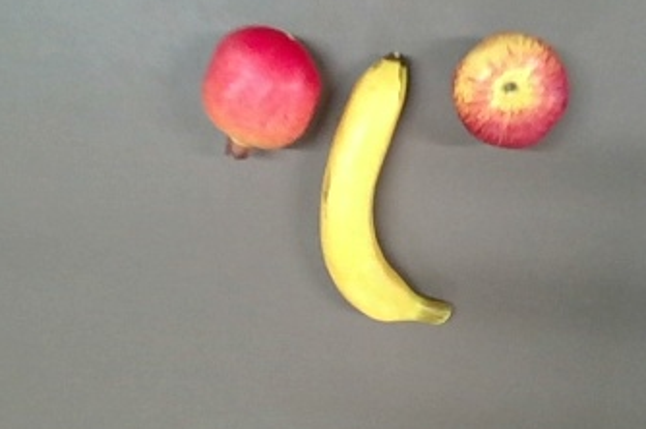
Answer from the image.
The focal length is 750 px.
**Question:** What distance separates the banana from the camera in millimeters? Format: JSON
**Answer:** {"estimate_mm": 521}

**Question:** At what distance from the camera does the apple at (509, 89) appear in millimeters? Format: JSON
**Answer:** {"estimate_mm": 460}

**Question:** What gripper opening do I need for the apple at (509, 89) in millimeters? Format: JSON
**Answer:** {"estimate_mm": 70}

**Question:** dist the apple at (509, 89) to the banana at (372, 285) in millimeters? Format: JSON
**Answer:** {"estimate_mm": 162}

